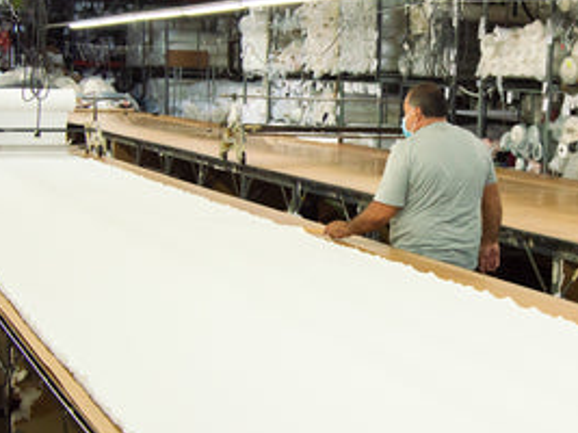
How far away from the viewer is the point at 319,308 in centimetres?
332

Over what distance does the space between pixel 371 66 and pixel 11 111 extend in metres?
4.53

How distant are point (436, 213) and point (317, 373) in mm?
2546

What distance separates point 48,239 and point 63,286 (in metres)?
1.06

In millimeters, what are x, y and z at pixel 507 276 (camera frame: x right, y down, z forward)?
(1375, 374, 7017)

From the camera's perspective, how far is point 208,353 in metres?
2.72

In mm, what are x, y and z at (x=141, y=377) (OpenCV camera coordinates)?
(-321, 354, 2504)

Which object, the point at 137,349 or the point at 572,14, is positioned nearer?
the point at 137,349

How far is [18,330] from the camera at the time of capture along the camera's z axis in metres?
3.13

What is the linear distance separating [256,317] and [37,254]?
1.34m

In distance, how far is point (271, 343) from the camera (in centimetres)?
285

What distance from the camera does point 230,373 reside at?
2548 mm

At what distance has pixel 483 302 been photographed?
11.4 ft

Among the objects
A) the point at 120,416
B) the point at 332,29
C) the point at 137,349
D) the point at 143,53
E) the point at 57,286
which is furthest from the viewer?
the point at 143,53

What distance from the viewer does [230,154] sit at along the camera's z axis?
31.0ft

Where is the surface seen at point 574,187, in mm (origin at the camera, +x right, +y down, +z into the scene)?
(2002, -206, 7788)

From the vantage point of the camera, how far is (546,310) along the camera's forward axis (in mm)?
3482

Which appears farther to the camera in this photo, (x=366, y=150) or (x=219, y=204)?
(x=366, y=150)

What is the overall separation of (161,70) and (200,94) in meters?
2.32

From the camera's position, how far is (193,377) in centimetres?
250

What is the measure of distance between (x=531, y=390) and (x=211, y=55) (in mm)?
15997

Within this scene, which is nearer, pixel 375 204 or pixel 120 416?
pixel 120 416

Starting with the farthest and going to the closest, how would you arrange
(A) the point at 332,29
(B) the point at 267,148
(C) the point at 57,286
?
1. (A) the point at 332,29
2. (B) the point at 267,148
3. (C) the point at 57,286
